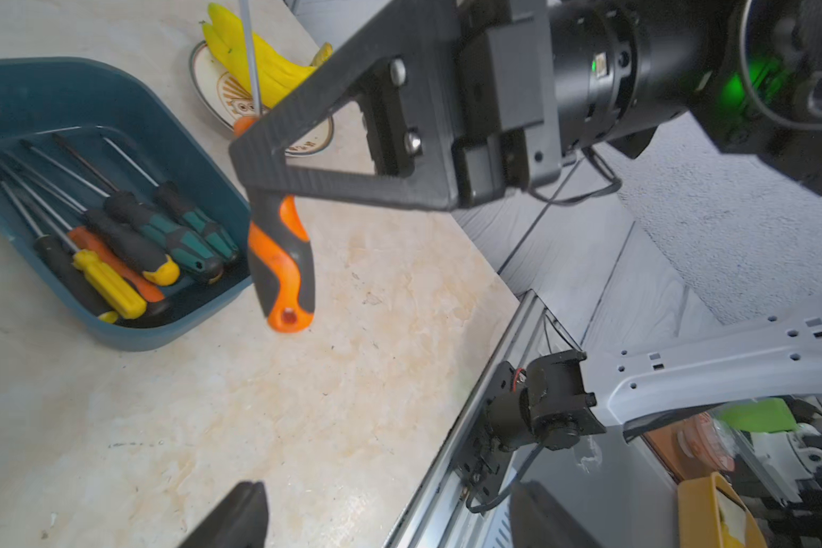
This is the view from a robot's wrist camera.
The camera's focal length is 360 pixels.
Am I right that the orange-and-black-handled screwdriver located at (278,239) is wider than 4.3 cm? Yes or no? no
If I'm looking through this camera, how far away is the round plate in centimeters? about 46.3 cm
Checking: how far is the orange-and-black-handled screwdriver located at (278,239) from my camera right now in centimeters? about 13.0 cm
